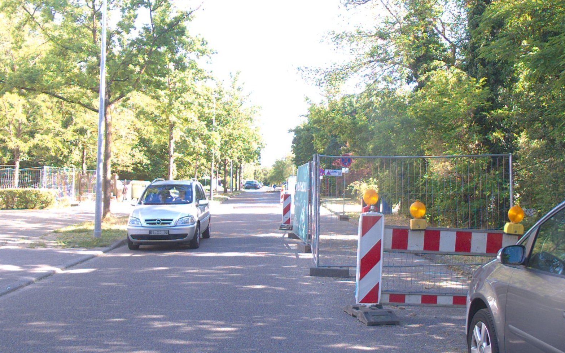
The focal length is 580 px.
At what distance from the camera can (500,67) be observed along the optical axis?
50.3 ft

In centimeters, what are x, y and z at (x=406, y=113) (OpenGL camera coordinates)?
(386, 187, -1813)

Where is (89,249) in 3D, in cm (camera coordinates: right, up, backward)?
(-452, -163, -1375)

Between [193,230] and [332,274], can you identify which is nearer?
[332,274]

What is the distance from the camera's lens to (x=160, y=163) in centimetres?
6636

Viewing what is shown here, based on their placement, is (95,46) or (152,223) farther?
(95,46)

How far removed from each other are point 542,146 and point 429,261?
3.17 metres

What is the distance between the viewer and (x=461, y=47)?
1595 centimetres

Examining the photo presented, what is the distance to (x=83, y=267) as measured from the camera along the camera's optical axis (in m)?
11.1

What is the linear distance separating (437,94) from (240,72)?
63207 millimetres

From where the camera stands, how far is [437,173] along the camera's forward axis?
16.4 meters

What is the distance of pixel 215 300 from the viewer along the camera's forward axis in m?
7.70

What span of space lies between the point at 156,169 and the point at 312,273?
58.1 m

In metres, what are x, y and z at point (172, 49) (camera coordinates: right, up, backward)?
(-3.80, 4.18, -20.23)

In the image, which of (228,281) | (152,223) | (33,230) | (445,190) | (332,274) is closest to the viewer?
(228,281)

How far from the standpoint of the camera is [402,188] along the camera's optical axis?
21146 millimetres

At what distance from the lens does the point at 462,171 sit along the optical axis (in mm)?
16302

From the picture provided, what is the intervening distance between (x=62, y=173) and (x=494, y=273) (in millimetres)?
41139

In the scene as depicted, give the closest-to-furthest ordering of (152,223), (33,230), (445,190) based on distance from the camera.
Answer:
(152,223) < (445,190) < (33,230)

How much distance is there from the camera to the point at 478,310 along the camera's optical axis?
4669mm

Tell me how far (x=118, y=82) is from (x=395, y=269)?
14866 mm

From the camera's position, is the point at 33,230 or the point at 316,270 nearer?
the point at 316,270

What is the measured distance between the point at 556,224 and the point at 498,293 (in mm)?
748
